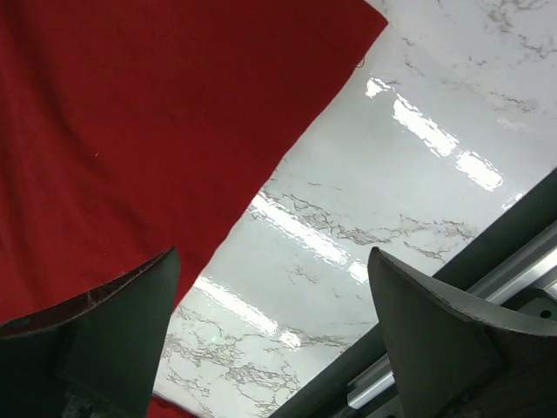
**How much reach is still needed along the approach axis to get level with the red cloth @ [151, 112] (m)?**
Around 0.107 metres forward.

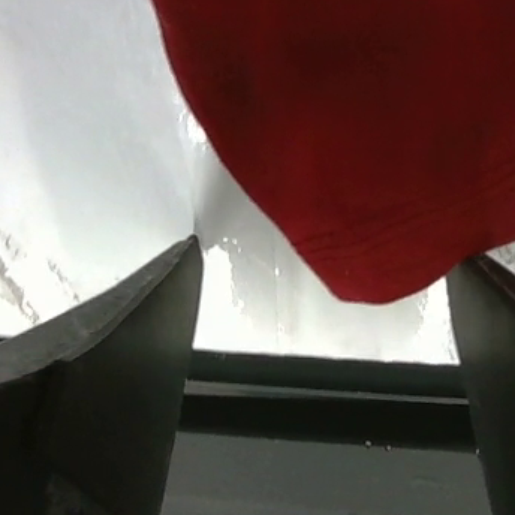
**How much reach is still needed along the approach axis to get level with the red cloth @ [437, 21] (m)?**
Around 0.017 metres forward.

